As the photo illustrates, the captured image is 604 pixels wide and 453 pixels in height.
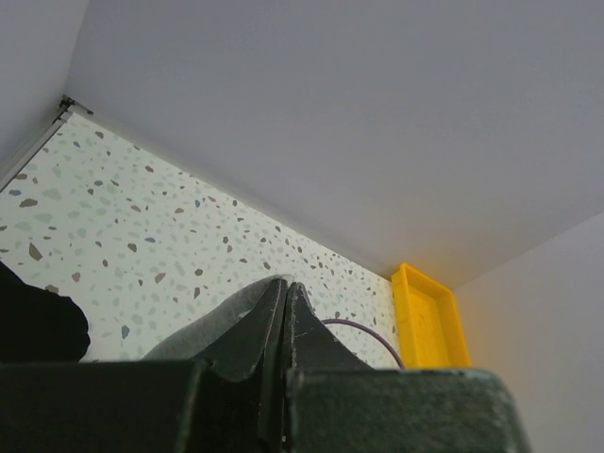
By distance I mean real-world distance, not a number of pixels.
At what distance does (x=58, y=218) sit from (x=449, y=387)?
72.2cm

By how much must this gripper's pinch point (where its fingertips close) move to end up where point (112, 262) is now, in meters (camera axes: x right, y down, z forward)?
(-0.328, 0.033, 0.480)

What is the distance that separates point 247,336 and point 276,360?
1.2 cm

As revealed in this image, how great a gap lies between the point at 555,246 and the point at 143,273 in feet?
3.428

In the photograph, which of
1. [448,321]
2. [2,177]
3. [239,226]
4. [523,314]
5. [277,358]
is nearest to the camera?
[277,358]

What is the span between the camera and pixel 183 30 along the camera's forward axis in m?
0.657

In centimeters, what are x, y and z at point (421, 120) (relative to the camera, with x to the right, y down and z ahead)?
(23.9, -23.0, 77.3)

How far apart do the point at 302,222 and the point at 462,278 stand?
1.885 ft

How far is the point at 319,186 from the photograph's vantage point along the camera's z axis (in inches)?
36.07

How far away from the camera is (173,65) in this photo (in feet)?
2.312

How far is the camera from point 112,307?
589 mm

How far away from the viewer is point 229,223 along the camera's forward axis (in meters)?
0.848

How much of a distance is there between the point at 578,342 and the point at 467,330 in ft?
0.968

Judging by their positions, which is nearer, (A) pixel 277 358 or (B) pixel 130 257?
(A) pixel 277 358

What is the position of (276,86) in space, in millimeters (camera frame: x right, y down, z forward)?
(-64, -284, 728)

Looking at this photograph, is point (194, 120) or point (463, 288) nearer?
point (194, 120)

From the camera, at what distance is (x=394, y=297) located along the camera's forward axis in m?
1.096

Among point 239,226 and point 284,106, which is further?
point 239,226

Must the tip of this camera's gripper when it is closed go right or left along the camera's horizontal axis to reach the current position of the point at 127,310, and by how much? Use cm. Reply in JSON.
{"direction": "left", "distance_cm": 28.9}

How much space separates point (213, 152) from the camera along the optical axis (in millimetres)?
850

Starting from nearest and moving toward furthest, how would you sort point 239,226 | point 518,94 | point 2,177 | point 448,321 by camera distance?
point 2,177, point 518,94, point 239,226, point 448,321

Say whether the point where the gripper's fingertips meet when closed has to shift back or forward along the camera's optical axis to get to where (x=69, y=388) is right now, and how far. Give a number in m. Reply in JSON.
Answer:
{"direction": "back", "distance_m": 0.116}

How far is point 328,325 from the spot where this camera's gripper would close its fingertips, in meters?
0.753

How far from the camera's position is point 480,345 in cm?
106.3

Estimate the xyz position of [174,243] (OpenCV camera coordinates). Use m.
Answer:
(-0.265, 0.027, 0.727)

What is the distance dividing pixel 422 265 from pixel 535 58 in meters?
0.637

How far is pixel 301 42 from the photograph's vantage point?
0.667 meters
